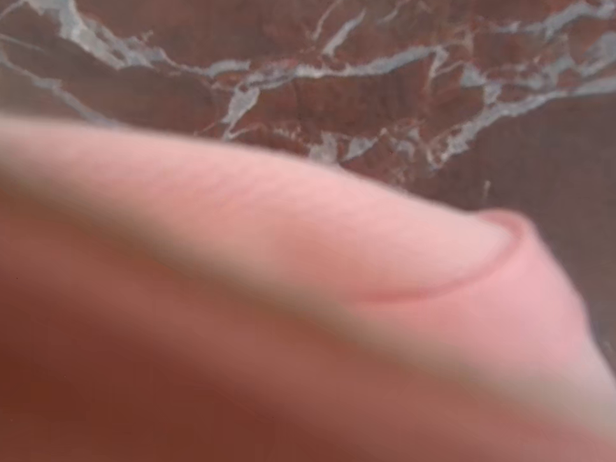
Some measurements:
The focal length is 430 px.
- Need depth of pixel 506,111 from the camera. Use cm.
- The depth of pixel 506,111 is 10.1 centimetres.
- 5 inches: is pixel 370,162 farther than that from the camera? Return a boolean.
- false
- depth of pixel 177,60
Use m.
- Pixel 177,60 appears at a camera distance of 0.098 metres.
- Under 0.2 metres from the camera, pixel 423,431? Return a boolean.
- true
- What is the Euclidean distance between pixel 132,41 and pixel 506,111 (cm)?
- The distance of pixel 132,41 from pixel 506,111 is about 8.9 centimetres.
